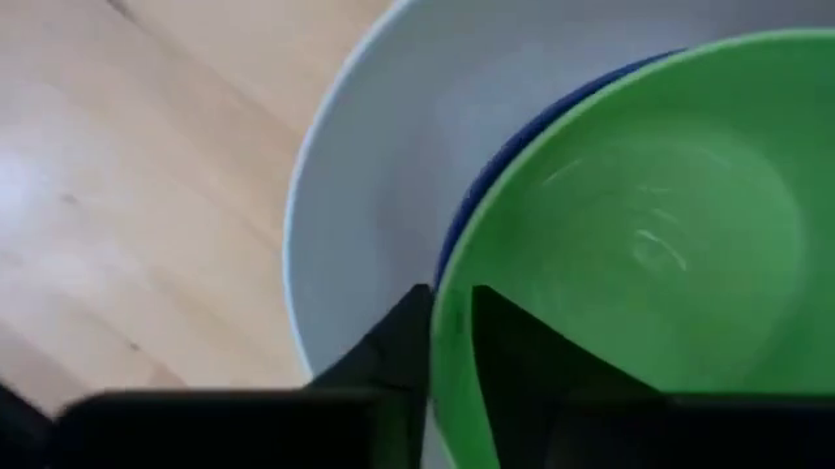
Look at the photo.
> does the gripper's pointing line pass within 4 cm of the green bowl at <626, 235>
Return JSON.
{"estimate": false}
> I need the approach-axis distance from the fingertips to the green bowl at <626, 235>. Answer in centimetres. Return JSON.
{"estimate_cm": 3.0}
